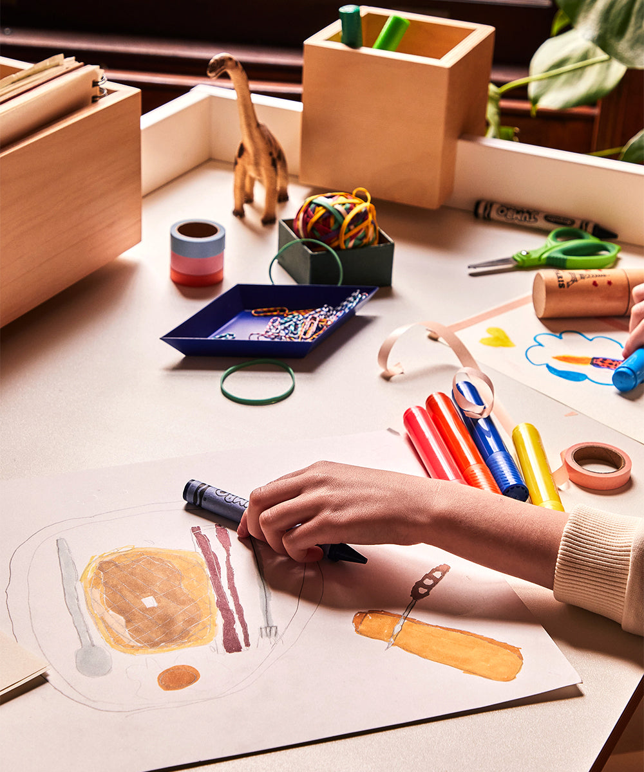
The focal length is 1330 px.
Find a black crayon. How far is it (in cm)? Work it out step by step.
Pixel: (239, 507)
Edges: (183, 489), (366, 561)
Apparent size = sqrt((366 - 183)^2 + (561 - 489)^2) = 197 px
Actual size: about 10.7 cm
Depth = focal length * actual size / apparent size = 1330 * 10.7 / 197 = 72.2 cm
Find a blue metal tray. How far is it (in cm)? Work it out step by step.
Pixel: (246, 323)
Edges: (162, 340), (377, 289)
Apparent size = sqrt((377 - 162)^2 + (340 - 289)^2) = 221 px
Actual size: about 14.9 cm
Depth = focal length * actual size / apparent size = 1330 * 14.9 / 221 = 89.7 cm
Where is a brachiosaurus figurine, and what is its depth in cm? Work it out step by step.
Pixel: (252, 146)
Edges: (227, 53), (274, 221)
Apparent size = sqrt((274 - 227)^2 + (221 - 53)^2) = 174 px
Actual size: about 13.4 cm
Depth = focal length * actual size / apparent size = 1330 * 13.4 / 174 = 102.4 cm
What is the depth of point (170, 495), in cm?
73.7
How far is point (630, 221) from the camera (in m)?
1.010
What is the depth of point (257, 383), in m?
0.838
